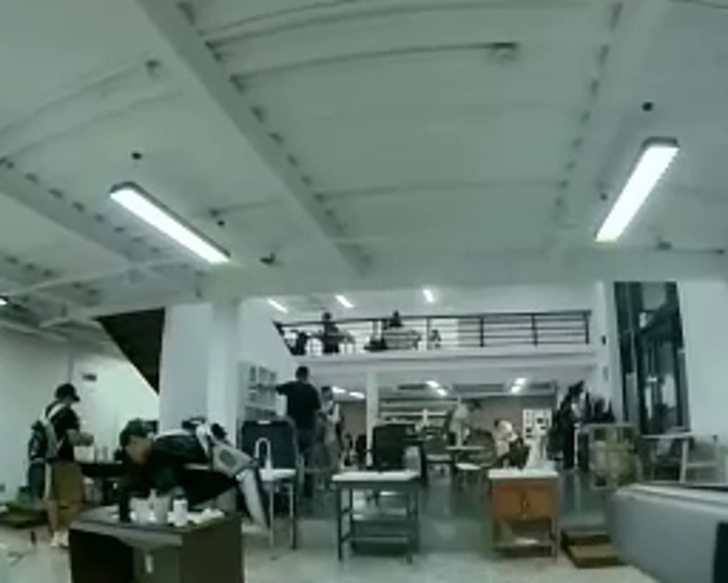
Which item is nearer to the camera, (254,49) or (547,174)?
(254,49)

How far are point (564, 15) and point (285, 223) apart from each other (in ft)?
8.238

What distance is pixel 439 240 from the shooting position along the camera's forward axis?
12.431 feet

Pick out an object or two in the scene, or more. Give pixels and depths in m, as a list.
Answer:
- dark desk (154, 575): 1.895 m

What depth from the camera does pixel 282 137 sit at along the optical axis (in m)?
2.592

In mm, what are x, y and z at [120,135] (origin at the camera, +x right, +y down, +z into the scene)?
(-1443, -941, 2527)

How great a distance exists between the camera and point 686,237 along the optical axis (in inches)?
126.12

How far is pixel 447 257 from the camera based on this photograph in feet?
13.475

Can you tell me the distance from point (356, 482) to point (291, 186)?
2297 mm

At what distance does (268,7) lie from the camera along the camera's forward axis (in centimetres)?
174.6

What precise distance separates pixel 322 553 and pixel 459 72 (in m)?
3.722

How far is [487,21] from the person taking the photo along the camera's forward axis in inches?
66.89

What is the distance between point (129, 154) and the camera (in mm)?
2718

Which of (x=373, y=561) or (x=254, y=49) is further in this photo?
(x=373, y=561)

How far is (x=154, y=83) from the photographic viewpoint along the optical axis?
216.3 centimetres

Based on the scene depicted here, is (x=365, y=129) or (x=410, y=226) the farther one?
(x=410, y=226)

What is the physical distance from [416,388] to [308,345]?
145.2cm

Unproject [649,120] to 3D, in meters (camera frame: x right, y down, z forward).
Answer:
(1.526, -1.038, 2.066)
